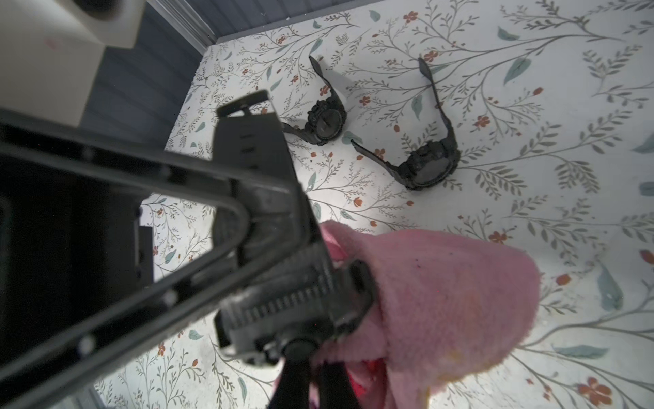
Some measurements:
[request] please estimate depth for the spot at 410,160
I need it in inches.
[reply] The depth is 8.4 in.
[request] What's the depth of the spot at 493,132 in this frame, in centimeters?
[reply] Estimated at 23.3 cm.
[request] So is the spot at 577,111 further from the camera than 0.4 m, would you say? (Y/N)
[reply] N
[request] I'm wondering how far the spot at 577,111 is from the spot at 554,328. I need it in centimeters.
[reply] It's about 17.7 cm.
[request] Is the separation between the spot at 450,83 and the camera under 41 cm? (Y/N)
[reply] Y
